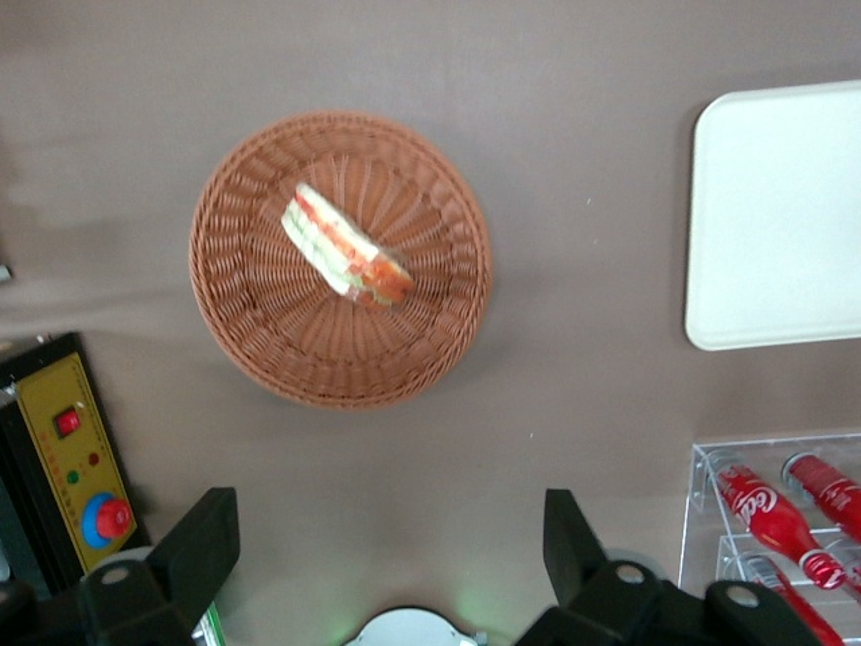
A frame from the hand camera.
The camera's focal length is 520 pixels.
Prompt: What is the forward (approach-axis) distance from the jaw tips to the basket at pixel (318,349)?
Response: 41.2 cm

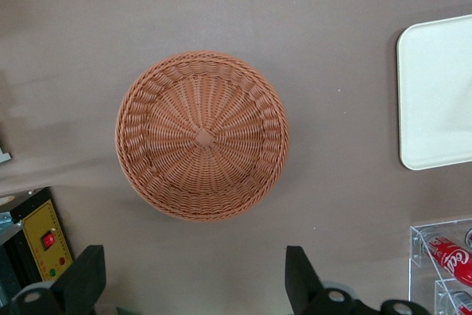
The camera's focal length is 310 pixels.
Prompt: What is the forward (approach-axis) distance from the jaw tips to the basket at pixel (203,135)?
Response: 40.7 cm

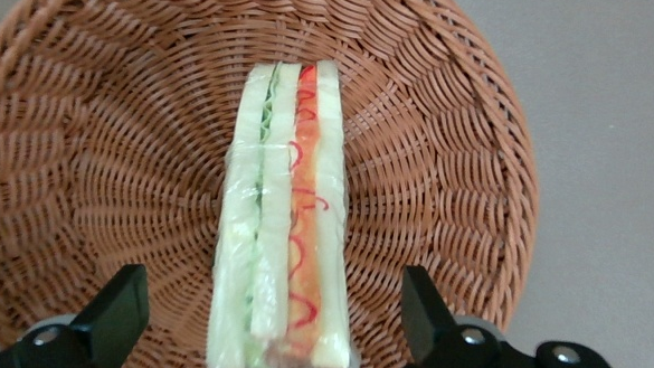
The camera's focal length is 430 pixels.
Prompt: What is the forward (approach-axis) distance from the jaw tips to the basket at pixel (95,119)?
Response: 9.9 cm

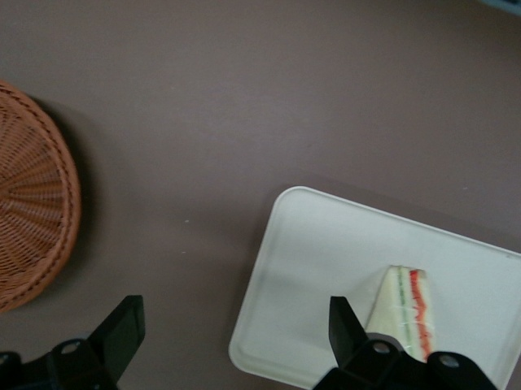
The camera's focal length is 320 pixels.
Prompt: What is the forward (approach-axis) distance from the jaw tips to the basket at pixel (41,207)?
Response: 24.6 cm

